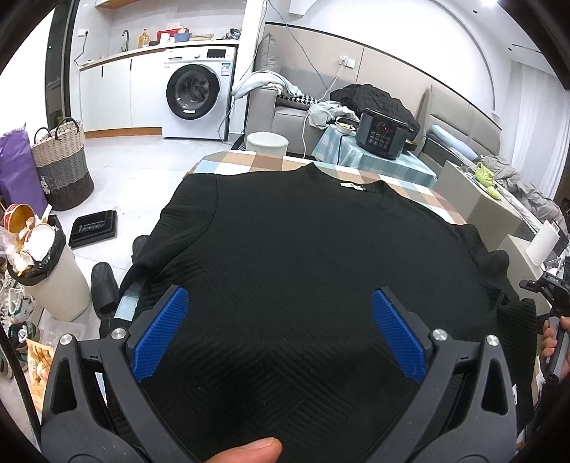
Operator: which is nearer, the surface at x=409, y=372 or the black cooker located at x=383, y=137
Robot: The surface at x=409, y=372.
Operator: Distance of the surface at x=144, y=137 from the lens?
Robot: About 2.10 m.
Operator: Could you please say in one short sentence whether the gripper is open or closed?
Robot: The gripper is open.
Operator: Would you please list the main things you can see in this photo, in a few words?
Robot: Black garment, washing machine, woven basket, sofa, black appliance, curtain
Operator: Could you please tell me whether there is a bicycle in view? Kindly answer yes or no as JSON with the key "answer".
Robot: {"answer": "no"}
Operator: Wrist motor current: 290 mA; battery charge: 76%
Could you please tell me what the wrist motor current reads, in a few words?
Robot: 290 mA
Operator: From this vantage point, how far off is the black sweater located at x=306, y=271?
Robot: About 0.30 m.
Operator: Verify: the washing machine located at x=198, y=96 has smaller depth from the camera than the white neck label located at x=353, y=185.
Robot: No.
